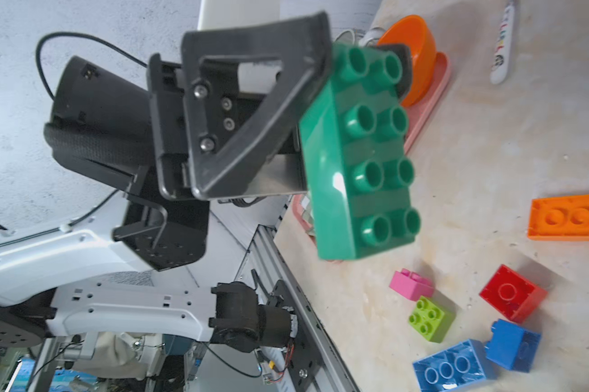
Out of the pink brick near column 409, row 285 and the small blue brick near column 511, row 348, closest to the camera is the small blue brick.
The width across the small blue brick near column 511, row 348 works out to 35 mm.
